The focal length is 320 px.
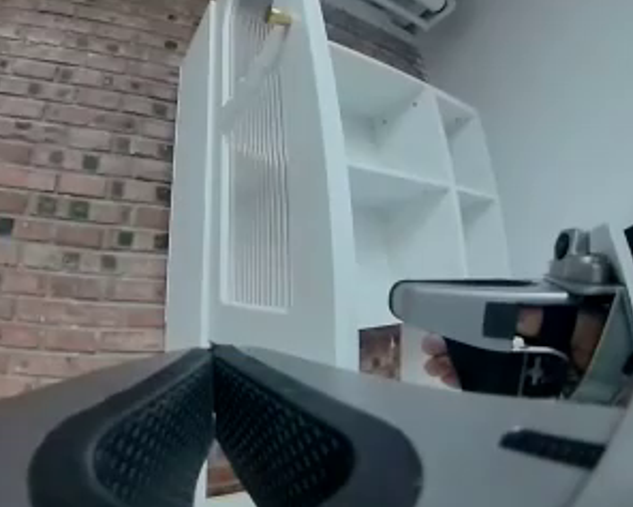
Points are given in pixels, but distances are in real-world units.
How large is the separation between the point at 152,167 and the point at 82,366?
49.1 cm

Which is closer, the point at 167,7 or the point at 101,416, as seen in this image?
the point at 101,416

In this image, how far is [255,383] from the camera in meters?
0.10

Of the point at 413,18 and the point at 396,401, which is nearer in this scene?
the point at 396,401

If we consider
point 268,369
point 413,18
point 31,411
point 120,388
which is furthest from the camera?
point 413,18

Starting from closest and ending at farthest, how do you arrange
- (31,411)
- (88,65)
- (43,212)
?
(31,411) → (43,212) → (88,65)

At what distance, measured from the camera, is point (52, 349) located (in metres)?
0.53

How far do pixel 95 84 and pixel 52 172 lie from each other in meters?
0.27

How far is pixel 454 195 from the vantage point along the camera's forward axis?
2.949ft

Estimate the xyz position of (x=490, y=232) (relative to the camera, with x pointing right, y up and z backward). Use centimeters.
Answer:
(57.0, 5.1, -107.9)

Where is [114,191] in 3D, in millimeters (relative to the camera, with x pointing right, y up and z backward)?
(-452, 129, -625)

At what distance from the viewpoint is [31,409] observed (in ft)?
0.18

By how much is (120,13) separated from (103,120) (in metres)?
0.38

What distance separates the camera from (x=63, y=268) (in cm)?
54.9

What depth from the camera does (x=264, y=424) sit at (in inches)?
3.62

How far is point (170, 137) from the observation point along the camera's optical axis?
2.351ft

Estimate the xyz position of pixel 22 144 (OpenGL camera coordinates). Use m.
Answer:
(-0.640, 0.221, -0.486)

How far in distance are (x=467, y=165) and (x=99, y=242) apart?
3.826 feet

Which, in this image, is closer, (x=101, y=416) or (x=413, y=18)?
(x=101, y=416)

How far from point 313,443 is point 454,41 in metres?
1.86

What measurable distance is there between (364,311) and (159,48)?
0.95 meters

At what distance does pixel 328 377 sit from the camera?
101mm

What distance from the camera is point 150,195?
68.0 cm
